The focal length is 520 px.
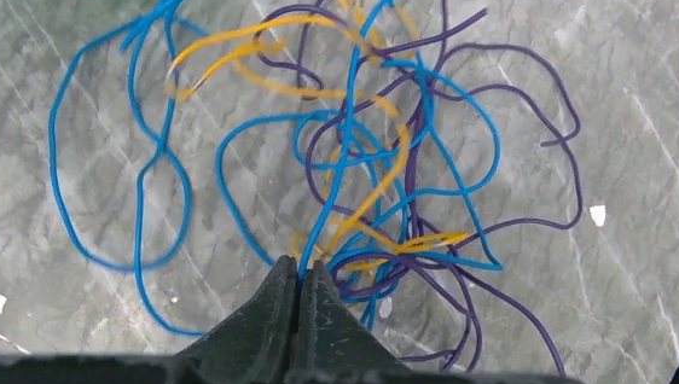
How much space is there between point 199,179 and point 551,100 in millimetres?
155

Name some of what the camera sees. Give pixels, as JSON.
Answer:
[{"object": "blue strand", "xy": [383, 65]}]

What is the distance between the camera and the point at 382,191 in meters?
0.212

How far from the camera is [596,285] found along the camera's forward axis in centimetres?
23.1

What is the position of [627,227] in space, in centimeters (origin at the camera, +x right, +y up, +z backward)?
(13.0, -1.6, -23.7)

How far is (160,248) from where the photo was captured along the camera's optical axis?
0.626 ft

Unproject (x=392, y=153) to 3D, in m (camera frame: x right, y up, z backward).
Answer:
(0.021, 0.015, -0.214)

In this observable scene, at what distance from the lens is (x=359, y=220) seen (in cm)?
20.8

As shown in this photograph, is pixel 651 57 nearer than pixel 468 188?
No

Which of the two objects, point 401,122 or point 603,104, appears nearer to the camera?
point 401,122

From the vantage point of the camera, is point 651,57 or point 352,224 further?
point 651,57

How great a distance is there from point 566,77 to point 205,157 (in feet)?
0.528

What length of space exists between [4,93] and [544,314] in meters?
0.229

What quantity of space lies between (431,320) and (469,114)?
8.8 centimetres

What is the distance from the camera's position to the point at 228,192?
19.8 centimetres

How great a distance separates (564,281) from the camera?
0.228 meters

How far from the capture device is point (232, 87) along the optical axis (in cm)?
20.2

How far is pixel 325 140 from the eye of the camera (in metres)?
0.208
